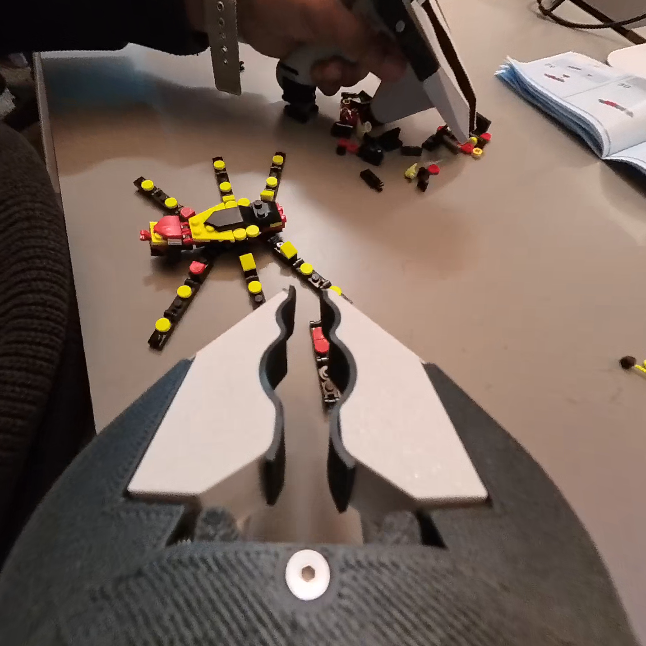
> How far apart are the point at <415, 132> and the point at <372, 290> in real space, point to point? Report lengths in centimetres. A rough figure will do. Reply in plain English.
About 17 centimetres.
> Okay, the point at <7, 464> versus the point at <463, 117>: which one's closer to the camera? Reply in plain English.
The point at <7, 464>.
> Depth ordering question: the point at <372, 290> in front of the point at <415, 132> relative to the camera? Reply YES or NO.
YES
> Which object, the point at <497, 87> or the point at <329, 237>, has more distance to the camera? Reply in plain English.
Probably the point at <497, 87>.
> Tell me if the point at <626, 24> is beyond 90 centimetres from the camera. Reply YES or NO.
NO
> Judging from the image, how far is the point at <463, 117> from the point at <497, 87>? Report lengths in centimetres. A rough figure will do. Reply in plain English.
approx 12 centimetres
